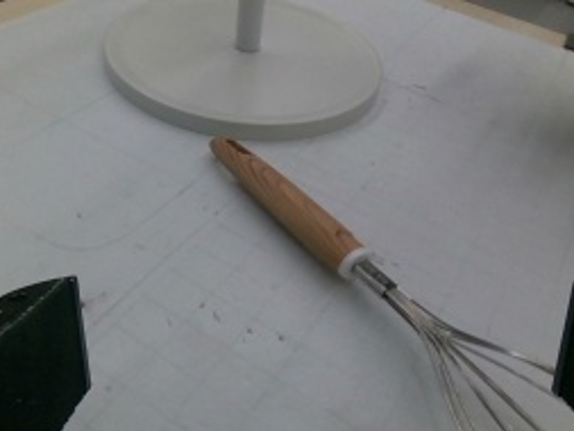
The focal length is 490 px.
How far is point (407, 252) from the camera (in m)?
0.266
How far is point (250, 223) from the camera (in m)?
0.266
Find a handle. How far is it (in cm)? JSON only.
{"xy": [321, 232], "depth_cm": 23.8}
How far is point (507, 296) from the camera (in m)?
0.254
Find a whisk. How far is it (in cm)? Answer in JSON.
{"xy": [461, 352], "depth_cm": 22.4}
